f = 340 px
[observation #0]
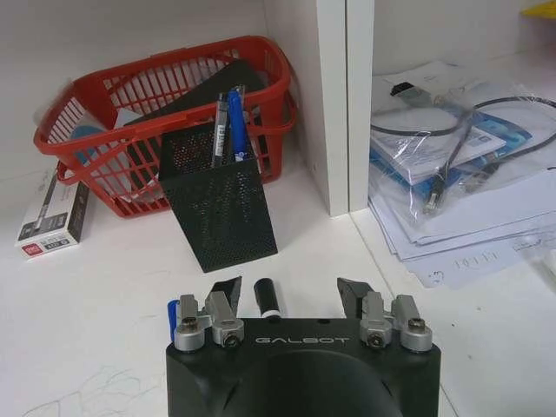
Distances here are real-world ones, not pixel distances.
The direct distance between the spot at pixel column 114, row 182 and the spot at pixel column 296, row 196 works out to 188 millimetres.
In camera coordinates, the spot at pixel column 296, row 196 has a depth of 367 millimetres.
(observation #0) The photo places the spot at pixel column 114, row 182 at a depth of 341 millimetres.
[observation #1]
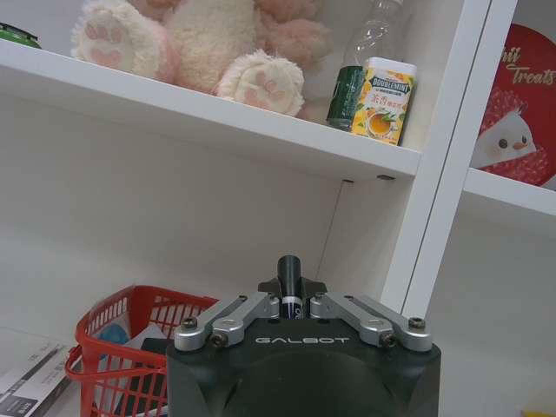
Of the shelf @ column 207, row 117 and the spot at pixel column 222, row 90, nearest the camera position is the shelf @ column 207, row 117.
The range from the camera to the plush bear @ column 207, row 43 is 341 millimetres.
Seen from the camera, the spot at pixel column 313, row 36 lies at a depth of 370 millimetres.
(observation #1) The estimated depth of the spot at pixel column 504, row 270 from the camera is 509 millimetres.
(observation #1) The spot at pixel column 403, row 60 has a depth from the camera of 345 millimetres.
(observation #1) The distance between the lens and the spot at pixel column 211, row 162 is 485 millimetres.
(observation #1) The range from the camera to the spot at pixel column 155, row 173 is 484 millimetres.
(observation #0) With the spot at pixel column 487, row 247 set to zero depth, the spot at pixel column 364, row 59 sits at -46 millimetres.
